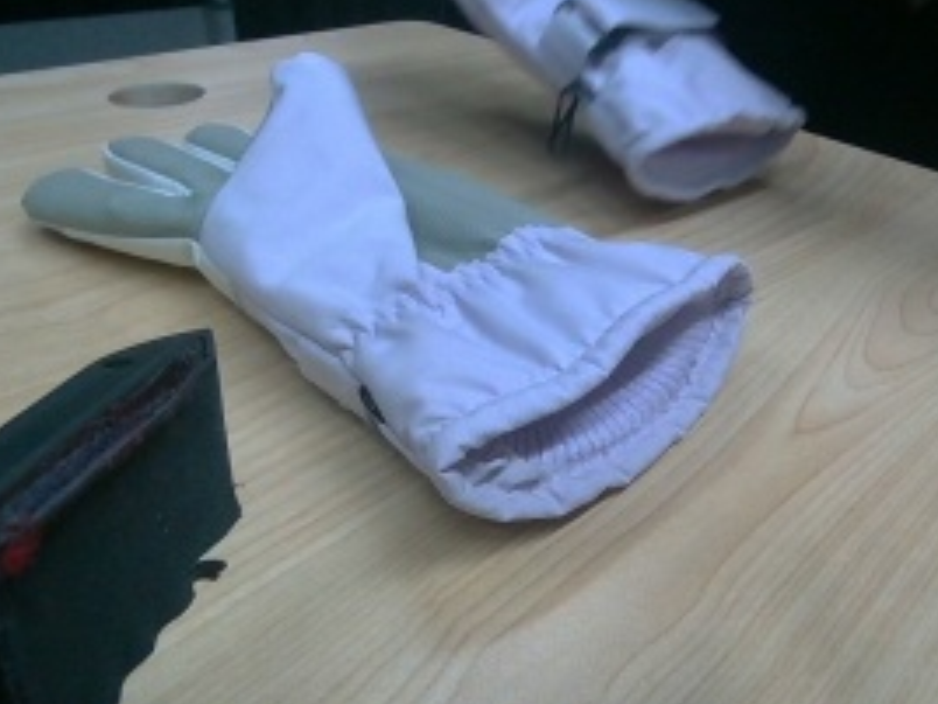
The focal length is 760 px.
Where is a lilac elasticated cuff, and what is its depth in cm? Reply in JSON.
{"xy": [470, 299], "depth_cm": 19.3}
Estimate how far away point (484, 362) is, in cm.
17.0
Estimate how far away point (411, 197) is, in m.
0.24
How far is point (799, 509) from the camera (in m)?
0.18
